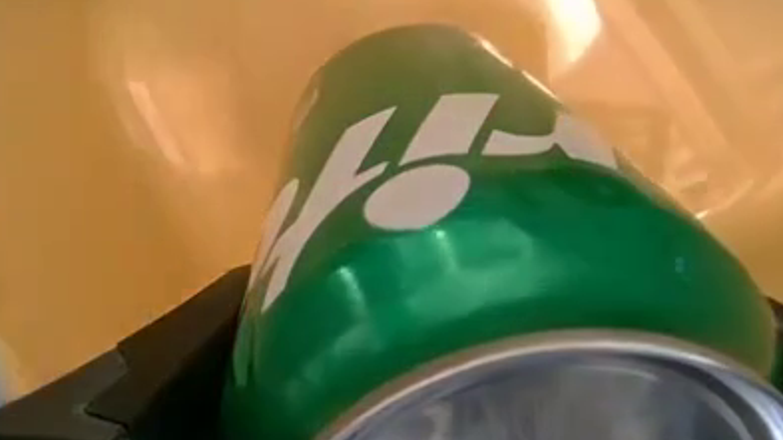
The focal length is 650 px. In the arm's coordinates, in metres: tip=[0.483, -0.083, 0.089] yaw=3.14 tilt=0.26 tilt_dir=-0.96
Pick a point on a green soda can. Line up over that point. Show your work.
Green soda can: pixel (505, 347)
Spot straight below the gripper: (461, 298)
Gap right in the image ~ 0.007 m
Gap up in the image ~ 0.008 m, ignoring height (the point only appears below the landing spot because of the viewpoint)
Image right, in the arm's axes = (cos(yaw), sin(yaw)) = (cos(3.14), sin(3.14)) = (-1.000, 0.002)
Image up, in the arm's axes = (-sin(yaw), cos(yaw)) = (-0.002, -1.000)
Move = gap right * image right + gap up * image up = 0.007 * (-1.000, 0.002) + 0.008 * (-0.002, -1.000) = (-0.007, -0.008) m
New position = tip + move = (0.483, -0.083) + (-0.007, -0.008) = (0.476, -0.091) m
Distance to move = sqrt((-0.007)**2 + (-0.008)**2) = 0.011 m
Lined up before the move (within 0.02 m)? 0.011 < 0.02, so yes
